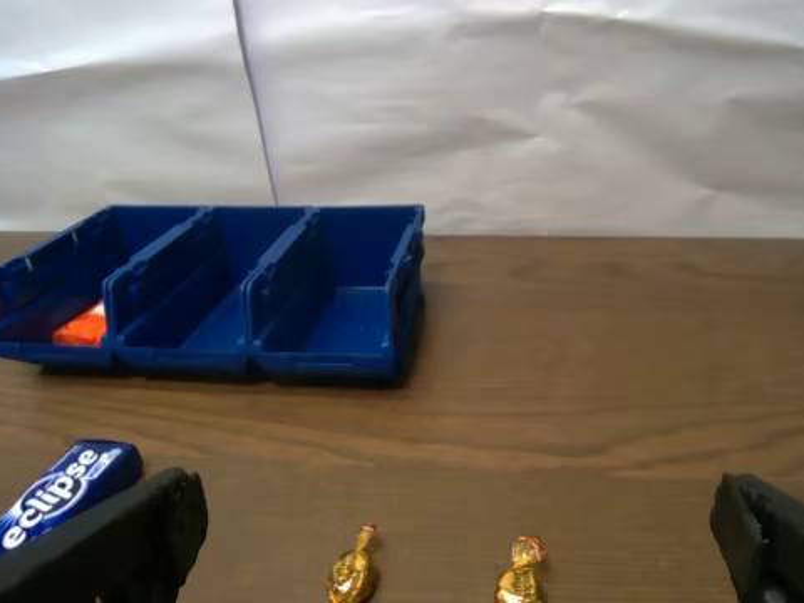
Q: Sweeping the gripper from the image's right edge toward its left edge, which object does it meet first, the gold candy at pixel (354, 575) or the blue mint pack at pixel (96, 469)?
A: the gold candy
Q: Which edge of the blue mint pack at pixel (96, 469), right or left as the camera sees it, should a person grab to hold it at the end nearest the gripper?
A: right
